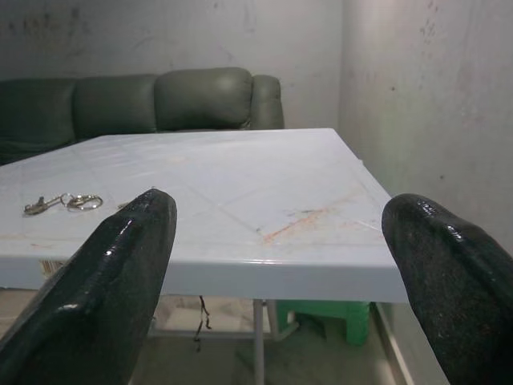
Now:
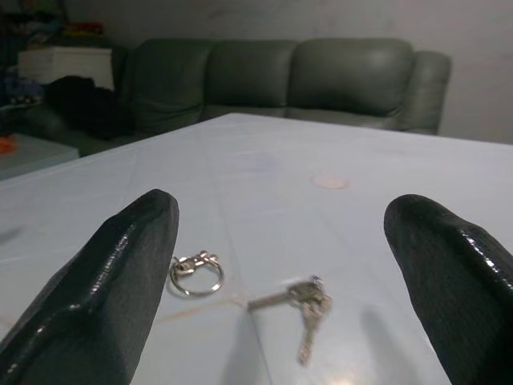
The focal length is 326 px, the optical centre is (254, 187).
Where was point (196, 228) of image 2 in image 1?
[83, 189]
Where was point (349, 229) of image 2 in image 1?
[182, 176]
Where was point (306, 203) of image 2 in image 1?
[158, 170]
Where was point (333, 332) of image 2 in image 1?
hidden
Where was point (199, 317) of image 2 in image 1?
[90, 213]
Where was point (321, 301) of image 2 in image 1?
hidden
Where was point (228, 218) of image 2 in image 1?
[104, 183]
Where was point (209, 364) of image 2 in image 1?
[98, 223]
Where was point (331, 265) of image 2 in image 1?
[167, 188]
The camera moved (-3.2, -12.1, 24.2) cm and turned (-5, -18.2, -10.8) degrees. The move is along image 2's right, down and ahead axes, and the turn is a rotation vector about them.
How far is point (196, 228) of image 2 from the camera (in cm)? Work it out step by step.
Same point in image 1: (83, 189)
Lens distortion: small
Corrected for the turn = (83, 189) rotated by (5, 18.2, 10.8) degrees = (203, 142)
Disparity in y = 142 − 228 = -86 px
Pixels from centre = 142 − 187 = -45 px
Depth = (focal length × move down − pixels from centre × move ahead) / disparity = (326 × (-12.1) − (-45) × 24.2) / (-86) = (-3944.6 − (-1089)) / (-86) = -2855.6 / (-86) = 33.2 cm
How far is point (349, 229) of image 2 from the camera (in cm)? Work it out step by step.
Same point in image 1: (182, 176)
Lens distortion: small
Corrected for the turn = (182, 176) rotated by (5, 18.2, 10.8) degrees = (292, 144)
Disparity in y = 144 − 229 = -85 px
Pixels from centre = 144 − 187 = -43 px
Depth = (focal length × move down − pixels from centre × move ahead) / disparity = (326 × (-12.1) − (-43) × 24.2) / (-85) = (-3944.6 − (-1040.6)) / (-85) = -2904 / (-85) = 34.2 cm
